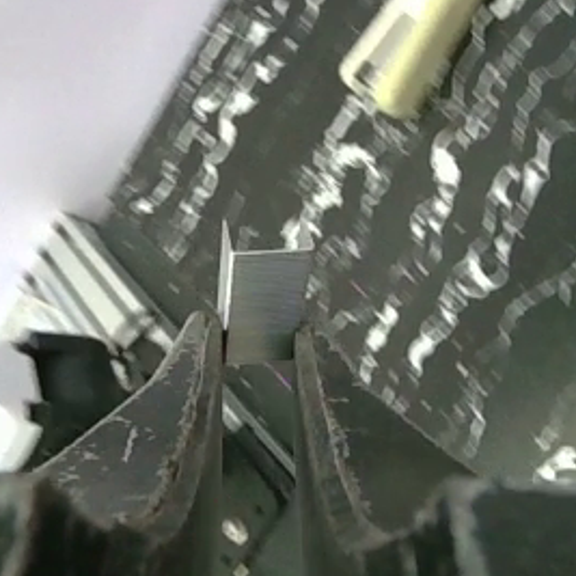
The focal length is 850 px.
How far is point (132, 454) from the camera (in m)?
0.086
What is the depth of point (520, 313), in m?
0.464
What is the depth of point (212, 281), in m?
0.649
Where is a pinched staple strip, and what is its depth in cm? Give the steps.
Location: (266, 305)
Endpoints: (253, 364), (267, 250)
Size in the image = √((267 − 253)² + (364 − 250)²) = 115 px
True size ≈ 1.9 cm
Distance from the camera = focal length × true size ÷ size in the image = 850 × 1.9 ÷ 115 = 14.0 cm
